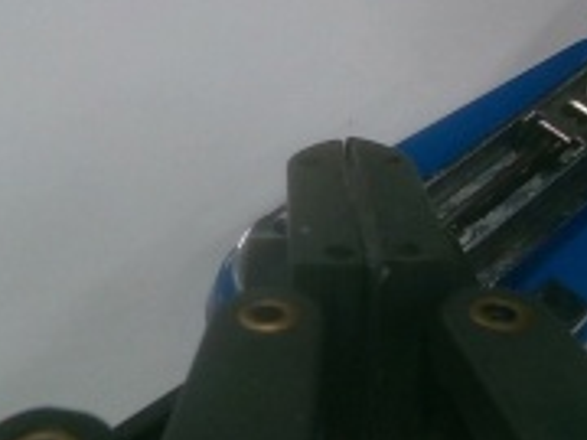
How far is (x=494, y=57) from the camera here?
0.646 feet

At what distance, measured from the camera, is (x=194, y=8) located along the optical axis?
0.205m

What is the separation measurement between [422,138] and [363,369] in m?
0.081

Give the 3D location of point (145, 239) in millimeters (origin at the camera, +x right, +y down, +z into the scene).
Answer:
(-31, 4, 150)

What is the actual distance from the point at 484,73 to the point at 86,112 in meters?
0.106

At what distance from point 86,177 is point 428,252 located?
0.337ft

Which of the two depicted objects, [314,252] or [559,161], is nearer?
[314,252]

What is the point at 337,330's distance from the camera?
0.082 meters

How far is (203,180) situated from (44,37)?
0.072 m

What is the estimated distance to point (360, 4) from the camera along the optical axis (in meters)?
0.210

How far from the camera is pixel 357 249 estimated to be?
0.274 feet

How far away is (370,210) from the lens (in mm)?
89

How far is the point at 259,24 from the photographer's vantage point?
0.660ft

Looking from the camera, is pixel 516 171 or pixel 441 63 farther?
pixel 441 63

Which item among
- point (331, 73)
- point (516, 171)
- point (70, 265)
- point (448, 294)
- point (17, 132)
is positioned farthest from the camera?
point (331, 73)

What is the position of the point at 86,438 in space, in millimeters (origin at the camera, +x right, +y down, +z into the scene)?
(-18, 18, 61)

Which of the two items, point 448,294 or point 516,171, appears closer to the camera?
point 448,294

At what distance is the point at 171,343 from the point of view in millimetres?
134

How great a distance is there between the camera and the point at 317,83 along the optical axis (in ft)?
0.611

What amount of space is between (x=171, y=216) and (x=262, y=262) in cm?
5.9

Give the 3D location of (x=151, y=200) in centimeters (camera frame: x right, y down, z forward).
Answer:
(-3.2, -0.5, 15.7)

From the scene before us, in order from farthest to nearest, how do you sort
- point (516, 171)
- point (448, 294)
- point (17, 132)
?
point (17, 132), point (516, 171), point (448, 294)
